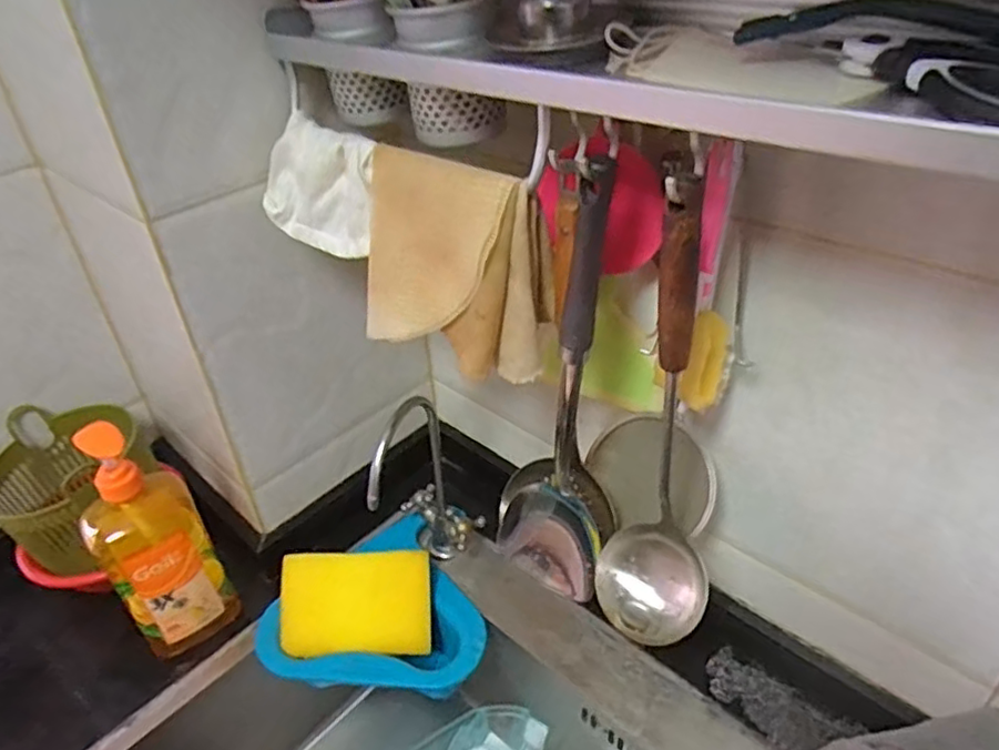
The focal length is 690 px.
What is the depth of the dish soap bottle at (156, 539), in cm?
65.9
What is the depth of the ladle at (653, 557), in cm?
44.6
